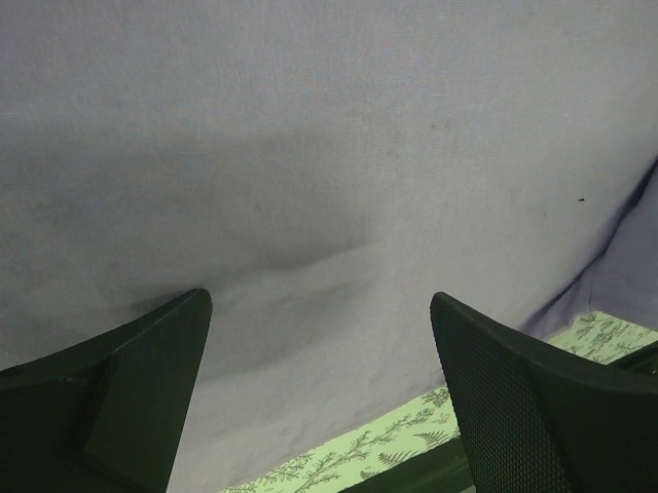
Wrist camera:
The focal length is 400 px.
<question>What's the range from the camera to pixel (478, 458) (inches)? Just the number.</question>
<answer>4</answer>
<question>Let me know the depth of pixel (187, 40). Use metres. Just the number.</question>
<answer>0.10</answer>
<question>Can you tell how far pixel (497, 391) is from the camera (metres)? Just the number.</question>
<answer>0.09</answer>
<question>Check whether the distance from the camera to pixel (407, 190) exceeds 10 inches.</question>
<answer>No</answer>
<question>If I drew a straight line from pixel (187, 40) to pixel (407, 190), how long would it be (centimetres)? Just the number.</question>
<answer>10</answer>
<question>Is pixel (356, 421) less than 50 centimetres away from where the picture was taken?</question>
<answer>Yes</answer>
